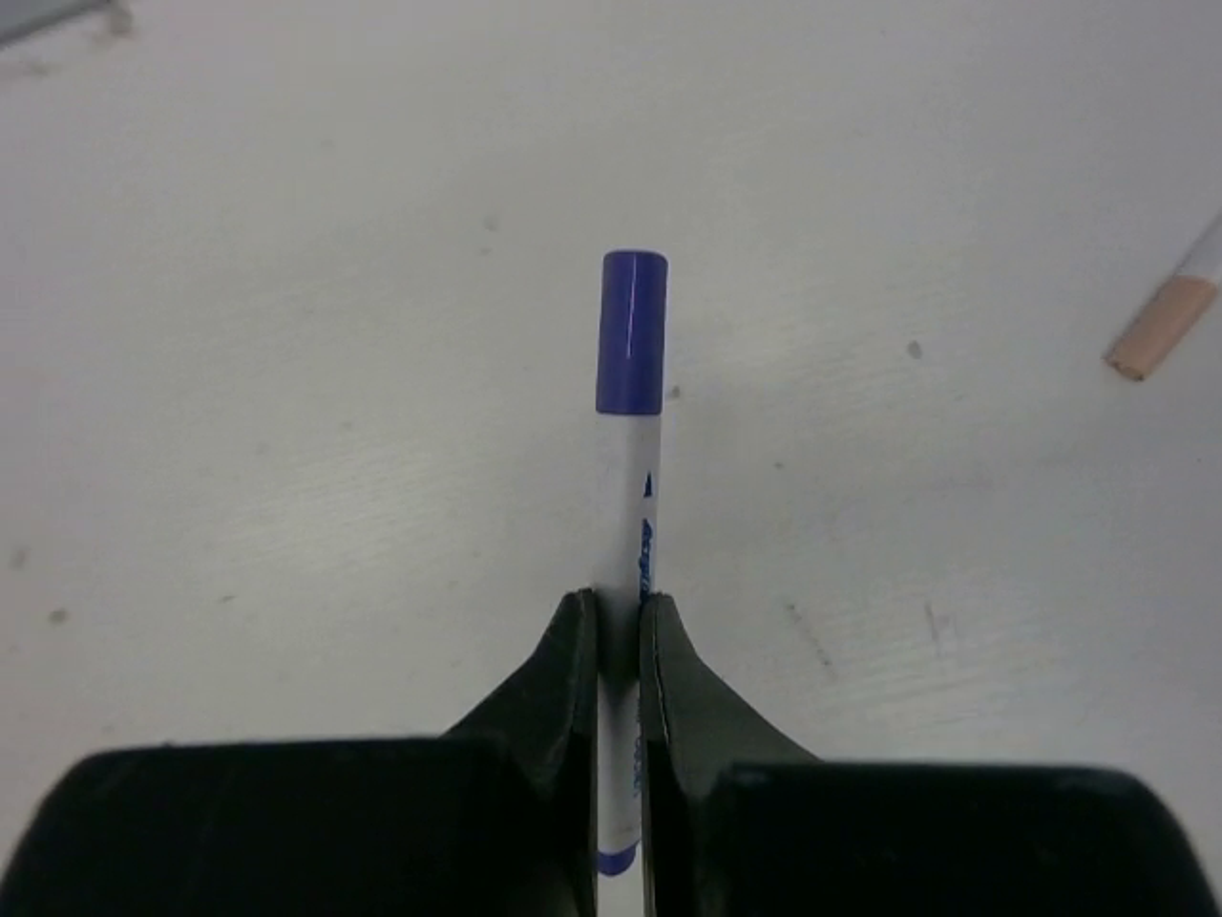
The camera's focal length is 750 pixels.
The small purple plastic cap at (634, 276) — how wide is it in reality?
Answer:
About 1.1 cm
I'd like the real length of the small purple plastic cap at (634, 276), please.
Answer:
About 2.9 cm
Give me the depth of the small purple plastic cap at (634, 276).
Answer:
About 13.6 cm
